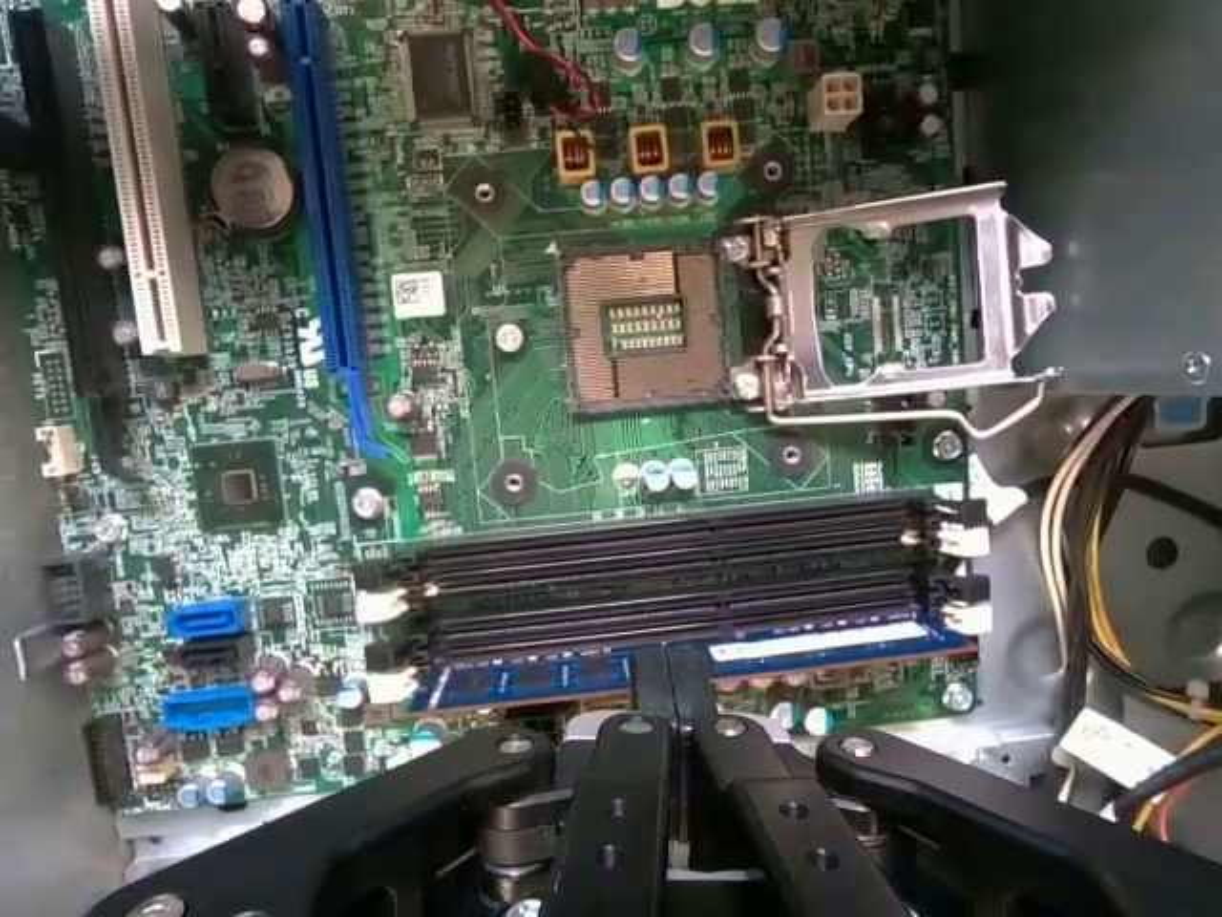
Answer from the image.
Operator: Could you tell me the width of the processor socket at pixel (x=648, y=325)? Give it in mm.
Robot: The processor socket at pixel (x=648, y=325): about 40 mm.
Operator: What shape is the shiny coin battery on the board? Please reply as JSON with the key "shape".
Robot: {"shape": "round"}
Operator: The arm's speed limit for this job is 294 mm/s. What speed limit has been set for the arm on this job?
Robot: 294 mm/s
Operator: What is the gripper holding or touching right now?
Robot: A blue memory stick
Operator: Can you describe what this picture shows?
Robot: A black robotic gripper reaches into an open computer case over a green motherboard, with its jaws at a blue memory module beside the black slots and a processor socket standing open above.
